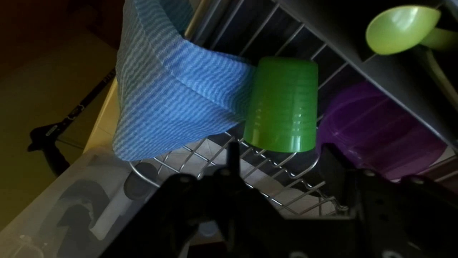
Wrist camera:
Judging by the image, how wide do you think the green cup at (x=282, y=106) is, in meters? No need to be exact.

0.06

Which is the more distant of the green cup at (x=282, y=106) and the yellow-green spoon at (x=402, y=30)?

green cup

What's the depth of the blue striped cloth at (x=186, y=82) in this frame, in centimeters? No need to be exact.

24

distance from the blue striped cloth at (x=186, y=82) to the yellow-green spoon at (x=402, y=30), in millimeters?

164

